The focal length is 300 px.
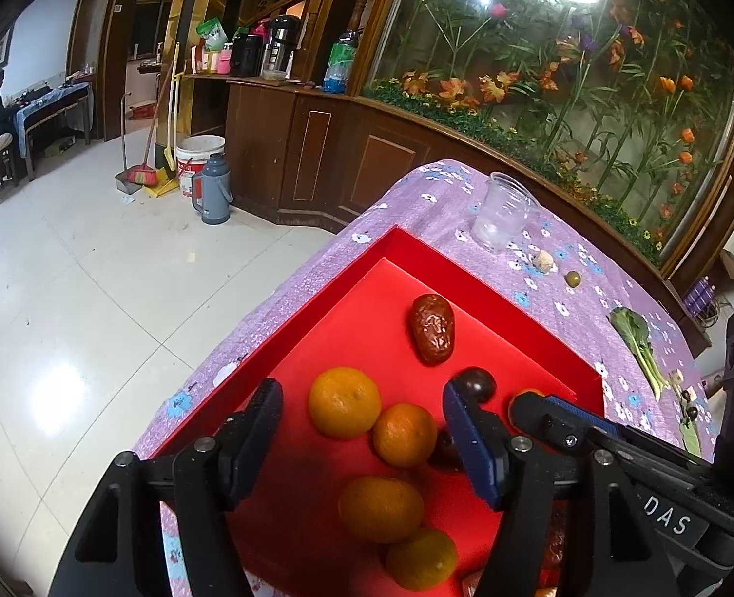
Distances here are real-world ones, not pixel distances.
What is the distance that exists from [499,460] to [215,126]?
7.187 feet

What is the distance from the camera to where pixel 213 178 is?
48.84 inches

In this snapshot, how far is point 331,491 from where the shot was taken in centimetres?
12.3

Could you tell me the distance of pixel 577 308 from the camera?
13.51 inches

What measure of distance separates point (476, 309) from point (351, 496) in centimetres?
18.2

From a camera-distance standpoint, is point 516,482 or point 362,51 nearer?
point 516,482

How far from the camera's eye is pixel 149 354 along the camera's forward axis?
86.8cm

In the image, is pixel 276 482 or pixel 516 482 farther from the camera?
pixel 276 482

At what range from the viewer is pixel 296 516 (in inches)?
4.31

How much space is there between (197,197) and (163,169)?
579mm

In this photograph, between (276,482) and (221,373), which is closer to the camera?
(276,482)

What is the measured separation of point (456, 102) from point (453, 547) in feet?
4.582

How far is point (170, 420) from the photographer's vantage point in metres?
0.133

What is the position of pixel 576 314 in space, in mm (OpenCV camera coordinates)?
(281, 20, 330)

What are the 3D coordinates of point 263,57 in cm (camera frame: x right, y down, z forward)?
(-52.1, -123.4, 109.1)

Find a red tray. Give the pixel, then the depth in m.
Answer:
[494, 309], 0.231 m

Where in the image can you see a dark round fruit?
[476,384]

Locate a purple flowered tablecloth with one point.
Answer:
[584, 288]

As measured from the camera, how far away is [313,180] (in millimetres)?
1435

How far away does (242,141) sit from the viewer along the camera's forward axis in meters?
1.285
